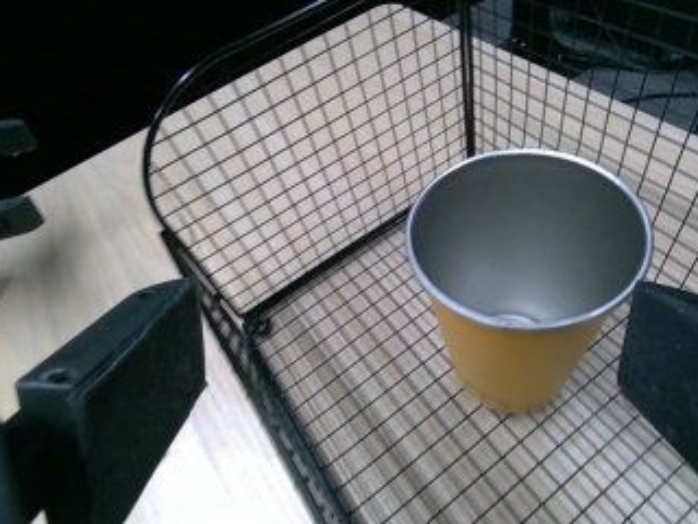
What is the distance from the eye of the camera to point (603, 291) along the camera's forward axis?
0.20 m

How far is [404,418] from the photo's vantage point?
260mm

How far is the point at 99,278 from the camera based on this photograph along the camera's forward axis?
1.254 feet

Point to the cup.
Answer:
(528, 284)

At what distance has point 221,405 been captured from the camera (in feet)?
0.95

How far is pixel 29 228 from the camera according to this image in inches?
12.36

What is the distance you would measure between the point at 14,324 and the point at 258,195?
0.697 feet

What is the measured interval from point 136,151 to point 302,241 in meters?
0.24

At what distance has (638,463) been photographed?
22.0cm

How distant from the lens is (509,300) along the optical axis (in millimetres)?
270

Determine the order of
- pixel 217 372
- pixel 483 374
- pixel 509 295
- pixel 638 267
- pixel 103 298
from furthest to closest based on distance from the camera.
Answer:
pixel 103 298 → pixel 217 372 → pixel 509 295 → pixel 483 374 → pixel 638 267

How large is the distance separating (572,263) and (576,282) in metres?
0.01

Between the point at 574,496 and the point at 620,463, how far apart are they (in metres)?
0.03

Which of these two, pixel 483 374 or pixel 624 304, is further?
pixel 624 304

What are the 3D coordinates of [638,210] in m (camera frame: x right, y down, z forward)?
(0.102, -0.018, 0.164)

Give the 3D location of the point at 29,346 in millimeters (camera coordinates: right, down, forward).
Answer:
(-235, 62, 355)

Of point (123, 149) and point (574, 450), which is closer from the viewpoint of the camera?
point (574, 450)

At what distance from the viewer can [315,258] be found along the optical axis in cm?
34.2
